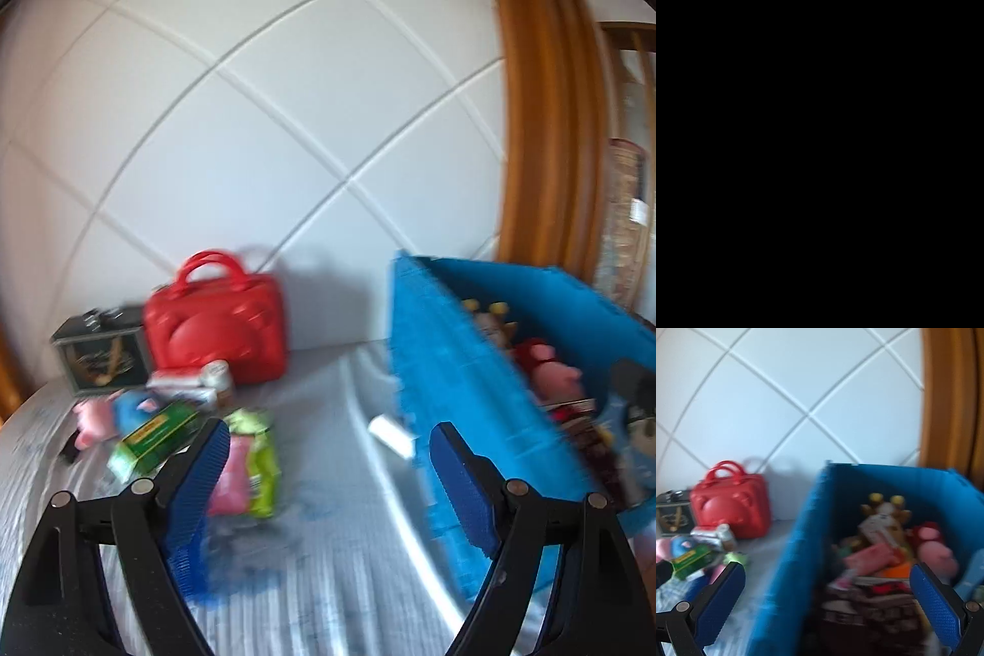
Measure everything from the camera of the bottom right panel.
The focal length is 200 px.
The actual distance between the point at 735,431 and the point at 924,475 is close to 57.2 centimeters.
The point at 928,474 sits 46.6 centimeters from the camera.
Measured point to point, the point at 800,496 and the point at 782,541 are 17.0 centimeters apart.
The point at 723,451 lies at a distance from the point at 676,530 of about 41.2 centimeters.
